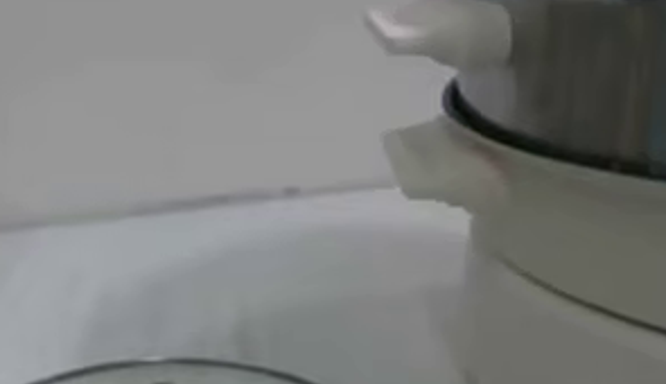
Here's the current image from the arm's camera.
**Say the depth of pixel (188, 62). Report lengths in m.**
Somewhere near 0.641 metres.

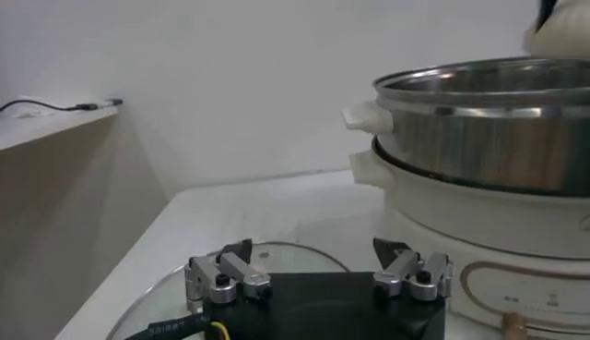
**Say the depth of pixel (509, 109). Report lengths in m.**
Somewhere near 0.201 metres.

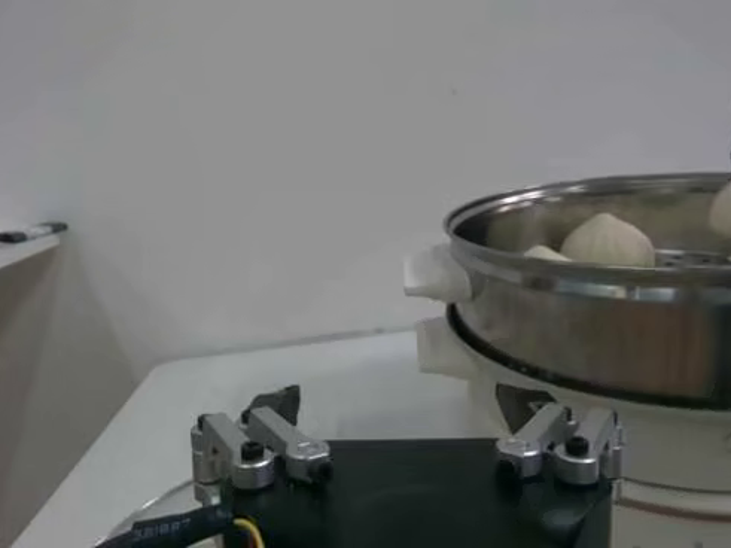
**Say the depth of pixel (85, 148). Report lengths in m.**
Somewhere near 0.652 metres.

